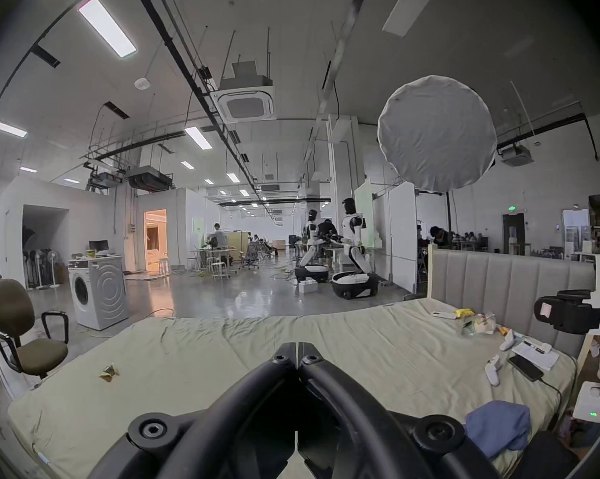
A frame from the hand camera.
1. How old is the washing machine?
I can't tell the washing machine's age from a photo.
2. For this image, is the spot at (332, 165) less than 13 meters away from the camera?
Yes.
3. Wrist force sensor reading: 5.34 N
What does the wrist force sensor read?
5.34 N
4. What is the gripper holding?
Nothing
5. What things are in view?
Bed, washing machine, office chair, robots, ceiling lights, blue cloth
